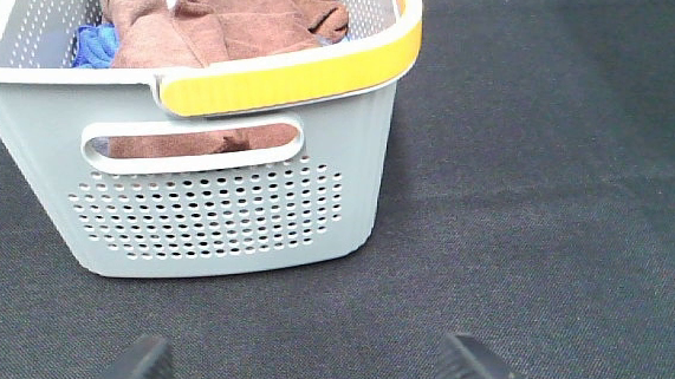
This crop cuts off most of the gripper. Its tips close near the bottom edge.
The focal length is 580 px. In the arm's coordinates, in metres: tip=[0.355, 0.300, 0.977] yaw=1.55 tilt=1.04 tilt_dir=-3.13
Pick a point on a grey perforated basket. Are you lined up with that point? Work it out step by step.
Grey perforated basket: pixel (222, 203)
Where the gripper would land if lowered vertically: below the image
Gap right in the image ≈ -0.055 m
Gap up in the image ≈ 0.189 m
Image right, in the arm's axes = (cos(yaw), sin(yaw)) = (cos(1.55), sin(1.55)) = (0.021, 1.000)
Image up, in the arm's axes = (-sin(yaw), cos(yaw)) = (-1.000, 0.021)
Move = gap right * image right + gap up * image up = -0.055 * (0.021, 1.000) + 0.189 * (-1.000, 0.021) = (-0.190, -0.051) m
New position = tip + move = (0.355, 0.300) + (-0.190, -0.051) = (0.165, 0.249) m
Length of the move = sqrt((-0.190)^2 + (-0.051)^2) = 0.197 m
Lined up (within 0.02 m)? 0.197 >= 0.02, so no
